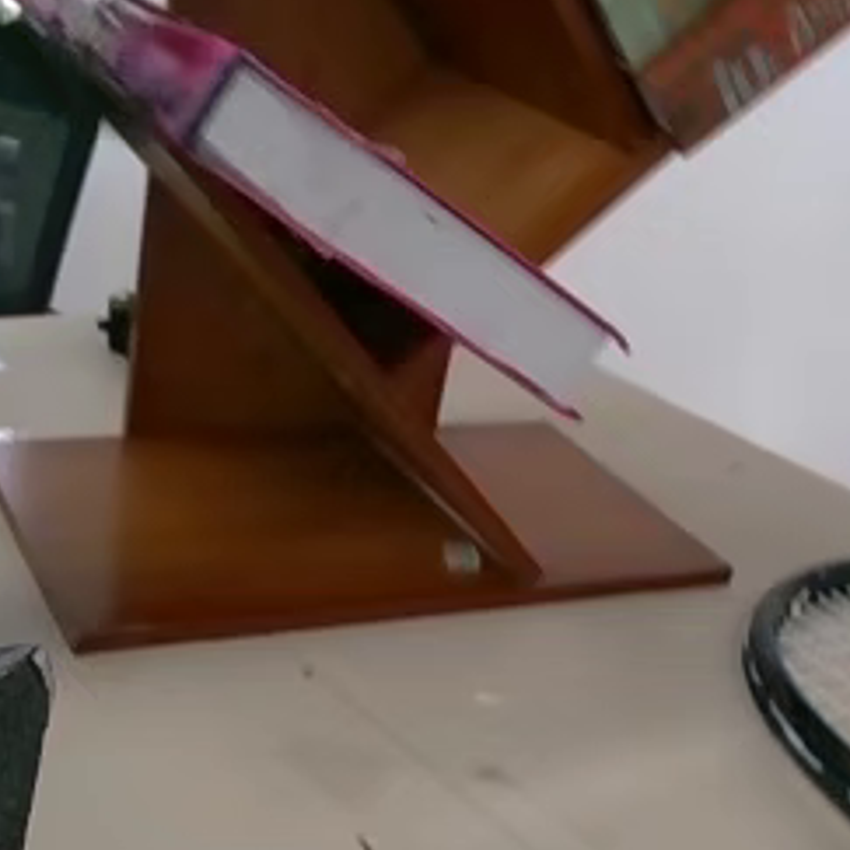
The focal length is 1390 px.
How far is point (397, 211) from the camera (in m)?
0.38
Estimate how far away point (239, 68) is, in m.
0.34
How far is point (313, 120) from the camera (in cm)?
35.9
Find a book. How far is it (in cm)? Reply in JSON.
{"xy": [313, 162], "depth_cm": 36.3}
